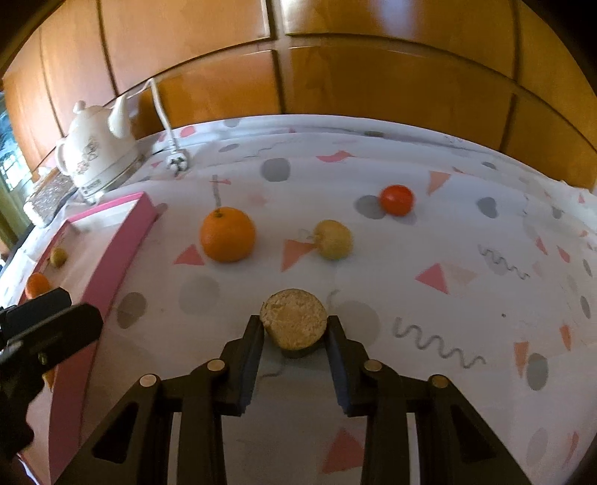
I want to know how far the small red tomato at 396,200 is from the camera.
0.174 metres
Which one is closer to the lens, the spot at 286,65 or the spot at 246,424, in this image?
the spot at 246,424
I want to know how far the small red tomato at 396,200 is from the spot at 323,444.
0.181 metres
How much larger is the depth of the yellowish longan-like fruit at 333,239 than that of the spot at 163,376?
0.040 metres
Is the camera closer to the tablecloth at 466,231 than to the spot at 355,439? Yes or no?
no
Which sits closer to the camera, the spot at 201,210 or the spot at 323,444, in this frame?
the spot at 323,444
